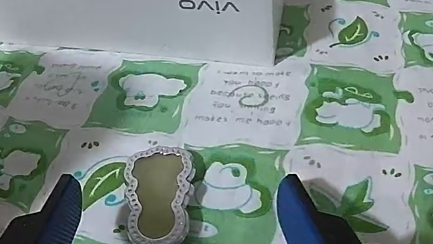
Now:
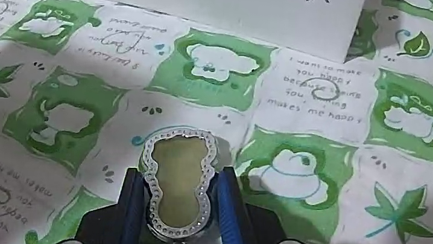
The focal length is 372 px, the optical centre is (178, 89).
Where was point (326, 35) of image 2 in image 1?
[247, 42]
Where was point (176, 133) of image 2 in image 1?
[109, 164]
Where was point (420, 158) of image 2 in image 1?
[360, 150]
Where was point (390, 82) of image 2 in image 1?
[322, 77]
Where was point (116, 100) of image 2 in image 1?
[58, 141]
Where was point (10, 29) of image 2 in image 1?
out of view
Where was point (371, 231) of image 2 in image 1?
hidden
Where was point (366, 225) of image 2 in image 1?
hidden
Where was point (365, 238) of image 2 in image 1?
hidden
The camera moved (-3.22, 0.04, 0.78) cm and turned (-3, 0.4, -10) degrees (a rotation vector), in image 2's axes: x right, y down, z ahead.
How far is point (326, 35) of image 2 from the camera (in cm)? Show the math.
In image 1: (247, 42)
Lens distortion: too large to triangulate
Estimated depth ≈ 15.6 cm
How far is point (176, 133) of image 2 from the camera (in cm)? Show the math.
In image 1: (109, 164)
Lens distortion: small
With the camera's turn undone = (109, 164) rotated by (3, -0.4, 10) degrees = (97, 131)
Shift in x = 97 - 176 = -79 px
Pixels from centre = 97 - 178 = -81 px
Depth = (focal length · move right - pixels from centre · move ahead) / shift = (372 · (-3.22) - (-81) · 0.78) / (-79) = (-1197.84 - (-63.18)) / (-79) = -1134.66 / (-79) = 14.4 cm
